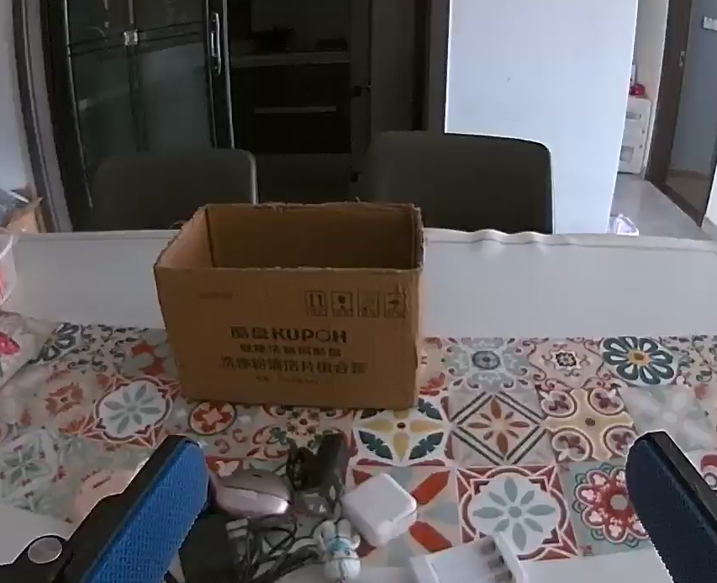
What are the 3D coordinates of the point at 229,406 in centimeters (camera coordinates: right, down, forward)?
(-12.7, 11.2, 49.0)

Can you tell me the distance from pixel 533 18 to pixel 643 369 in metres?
1.235

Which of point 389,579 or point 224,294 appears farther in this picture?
point 224,294

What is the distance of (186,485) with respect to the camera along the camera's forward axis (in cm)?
10.2

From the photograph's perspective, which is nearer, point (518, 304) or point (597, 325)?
point (597, 325)

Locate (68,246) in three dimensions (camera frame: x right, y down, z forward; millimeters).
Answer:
(-526, -79, 830)

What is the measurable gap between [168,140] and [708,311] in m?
1.739

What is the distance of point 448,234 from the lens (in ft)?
2.675

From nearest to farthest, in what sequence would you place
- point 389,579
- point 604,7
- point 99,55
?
point 389,579
point 604,7
point 99,55

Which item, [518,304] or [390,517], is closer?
[390,517]

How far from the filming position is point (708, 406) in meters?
0.442

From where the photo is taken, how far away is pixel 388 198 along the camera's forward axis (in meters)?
0.976

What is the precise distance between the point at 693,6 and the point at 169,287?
13.073ft

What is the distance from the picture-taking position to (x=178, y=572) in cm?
32.9

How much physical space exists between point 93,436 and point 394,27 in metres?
1.567

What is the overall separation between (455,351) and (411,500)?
8.96 inches

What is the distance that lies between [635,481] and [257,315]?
0.361 meters

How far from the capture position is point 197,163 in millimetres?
890

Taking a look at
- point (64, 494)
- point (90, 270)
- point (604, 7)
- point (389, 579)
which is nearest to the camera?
point (389, 579)

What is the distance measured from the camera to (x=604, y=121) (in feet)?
4.817

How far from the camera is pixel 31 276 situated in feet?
2.439

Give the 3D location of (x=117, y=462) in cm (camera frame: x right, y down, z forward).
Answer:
(-22.5, 15.4, 42.2)

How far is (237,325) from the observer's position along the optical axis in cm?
43.4
